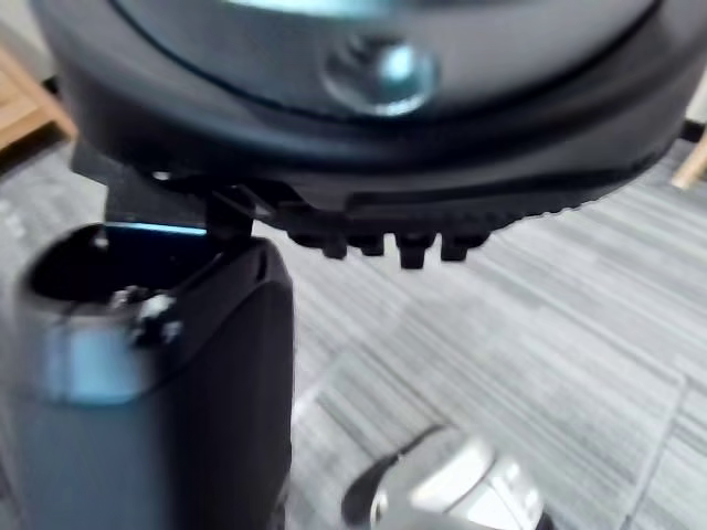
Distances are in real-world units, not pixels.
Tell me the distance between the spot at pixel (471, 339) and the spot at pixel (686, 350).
0.384 m
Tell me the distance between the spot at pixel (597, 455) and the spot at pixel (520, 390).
0.139 m
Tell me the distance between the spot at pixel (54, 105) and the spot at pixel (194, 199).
1.343 m
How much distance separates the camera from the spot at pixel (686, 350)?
0.599 m
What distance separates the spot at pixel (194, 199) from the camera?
0.060 m
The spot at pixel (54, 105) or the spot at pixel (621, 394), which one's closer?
The spot at pixel (621, 394)
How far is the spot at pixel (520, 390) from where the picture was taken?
0.587 m
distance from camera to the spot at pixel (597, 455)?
0.528 m
